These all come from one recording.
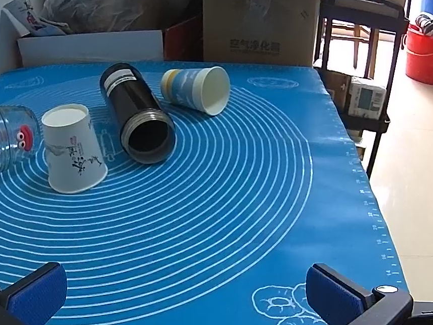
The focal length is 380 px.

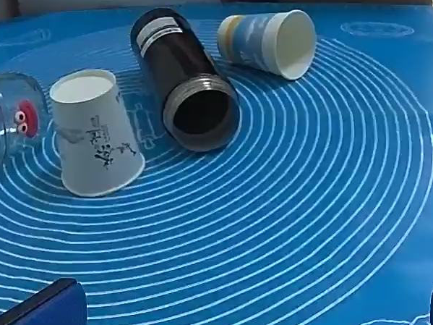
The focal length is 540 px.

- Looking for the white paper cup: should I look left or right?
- Left
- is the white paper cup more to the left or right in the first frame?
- Left
